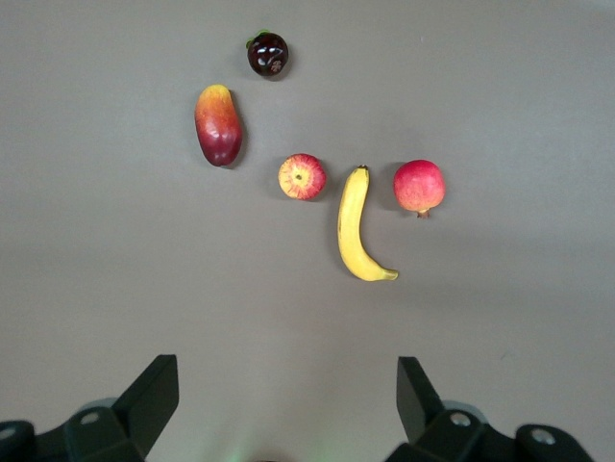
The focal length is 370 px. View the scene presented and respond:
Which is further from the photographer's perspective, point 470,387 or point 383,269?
point 470,387

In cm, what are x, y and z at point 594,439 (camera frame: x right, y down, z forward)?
(50.4, 36.2, 65.9)

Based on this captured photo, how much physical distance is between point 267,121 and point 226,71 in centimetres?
10.2

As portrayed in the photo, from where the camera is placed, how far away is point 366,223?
62.0 cm

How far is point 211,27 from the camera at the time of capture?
58.1 centimetres

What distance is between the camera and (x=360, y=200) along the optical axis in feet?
1.89

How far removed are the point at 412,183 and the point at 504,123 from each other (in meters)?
0.19

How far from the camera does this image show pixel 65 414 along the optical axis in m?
0.71

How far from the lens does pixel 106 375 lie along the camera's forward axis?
69.0cm

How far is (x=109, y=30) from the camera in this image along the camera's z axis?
59.0 centimetres

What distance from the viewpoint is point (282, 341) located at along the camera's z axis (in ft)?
2.17

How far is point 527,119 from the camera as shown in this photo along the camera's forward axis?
0.58 m

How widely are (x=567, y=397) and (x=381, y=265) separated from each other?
407mm

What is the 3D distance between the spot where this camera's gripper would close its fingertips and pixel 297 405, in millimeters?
573

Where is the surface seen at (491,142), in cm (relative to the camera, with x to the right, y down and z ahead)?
(28.7, -14.6, 58.8)

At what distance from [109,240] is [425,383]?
651 mm

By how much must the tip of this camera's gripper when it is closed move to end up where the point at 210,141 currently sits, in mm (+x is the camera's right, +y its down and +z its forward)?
(-139, -203, 394)

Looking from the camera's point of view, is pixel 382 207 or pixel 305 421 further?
pixel 305 421

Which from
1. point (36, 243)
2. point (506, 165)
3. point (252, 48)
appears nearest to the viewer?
point (252, 48)

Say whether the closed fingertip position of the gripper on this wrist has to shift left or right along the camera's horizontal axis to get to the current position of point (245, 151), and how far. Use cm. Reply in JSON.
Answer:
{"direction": "left", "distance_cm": 9.6}

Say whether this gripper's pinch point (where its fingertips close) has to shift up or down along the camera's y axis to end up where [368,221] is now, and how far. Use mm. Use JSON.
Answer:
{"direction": "up", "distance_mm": 84}

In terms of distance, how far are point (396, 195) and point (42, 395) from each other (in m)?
0.75

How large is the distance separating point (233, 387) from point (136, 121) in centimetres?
49.3

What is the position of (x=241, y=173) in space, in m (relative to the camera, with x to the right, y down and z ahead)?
(-0.114, -0.102, 0.617)

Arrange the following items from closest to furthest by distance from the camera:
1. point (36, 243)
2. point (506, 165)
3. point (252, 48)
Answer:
point (252, 48)
point (506, 165)
point (36, 243)

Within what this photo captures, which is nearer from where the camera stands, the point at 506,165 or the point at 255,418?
the point at 506,165

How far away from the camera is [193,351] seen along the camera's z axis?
673 millimetres
